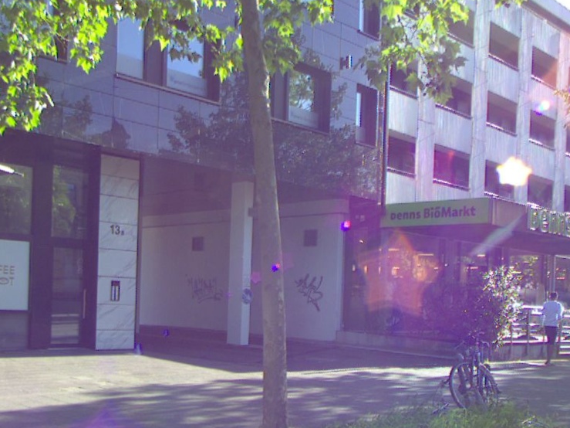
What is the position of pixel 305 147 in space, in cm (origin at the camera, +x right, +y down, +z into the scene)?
(50, -163, 2031)

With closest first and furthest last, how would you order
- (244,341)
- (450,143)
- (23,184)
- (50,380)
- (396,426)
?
(396,426) → (50,380) → (23,184) → (244,341) → (450,143)

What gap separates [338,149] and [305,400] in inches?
453

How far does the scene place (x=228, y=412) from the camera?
364 inches

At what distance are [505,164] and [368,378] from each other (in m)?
25.2

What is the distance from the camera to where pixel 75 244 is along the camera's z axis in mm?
16501

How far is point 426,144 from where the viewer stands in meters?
29.4

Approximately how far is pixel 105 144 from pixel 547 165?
25801mm

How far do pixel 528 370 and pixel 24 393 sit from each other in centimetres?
1138

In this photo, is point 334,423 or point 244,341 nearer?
point 334,423

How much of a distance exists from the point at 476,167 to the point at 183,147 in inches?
708

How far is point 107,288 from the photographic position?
54.2 feet

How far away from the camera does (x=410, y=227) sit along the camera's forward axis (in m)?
24.1

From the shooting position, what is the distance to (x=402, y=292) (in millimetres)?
21959

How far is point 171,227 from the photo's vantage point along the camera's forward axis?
28401mm

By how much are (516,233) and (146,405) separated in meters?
18.5

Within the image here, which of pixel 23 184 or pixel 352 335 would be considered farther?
pixel 352 335

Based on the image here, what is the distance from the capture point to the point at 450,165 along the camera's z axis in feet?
109

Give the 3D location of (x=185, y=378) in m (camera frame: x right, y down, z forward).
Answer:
(-1.60, 2.55, 12.08)

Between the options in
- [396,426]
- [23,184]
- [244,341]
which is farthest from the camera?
[244,341]

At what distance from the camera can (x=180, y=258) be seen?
91.5 feet

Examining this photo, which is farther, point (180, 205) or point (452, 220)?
point (180, 205)

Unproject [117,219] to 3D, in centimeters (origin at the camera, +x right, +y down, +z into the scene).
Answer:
(-374, 10, 1684)
